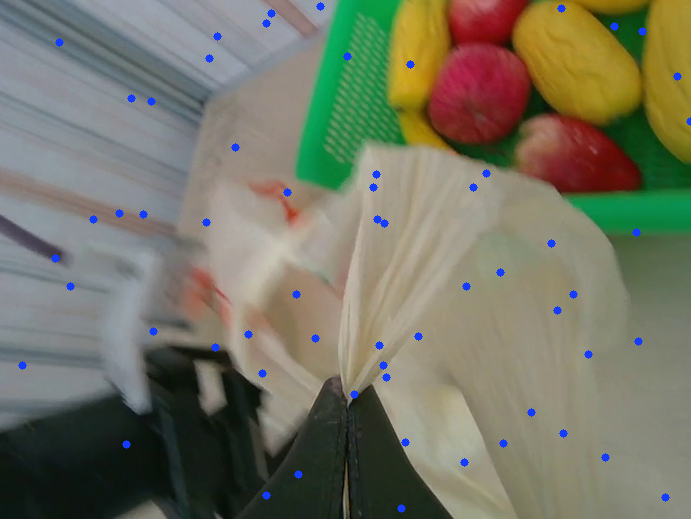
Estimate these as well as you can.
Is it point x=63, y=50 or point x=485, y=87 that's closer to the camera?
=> point x=485, y=87
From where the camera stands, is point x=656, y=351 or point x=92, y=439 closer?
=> point x=92, y=439
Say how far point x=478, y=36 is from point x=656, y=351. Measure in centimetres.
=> 24.9 cm
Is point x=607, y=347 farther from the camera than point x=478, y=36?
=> nope
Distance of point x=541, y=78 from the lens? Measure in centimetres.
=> 27.4 cm
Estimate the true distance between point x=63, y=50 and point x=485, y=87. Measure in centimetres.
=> 66.6 cm
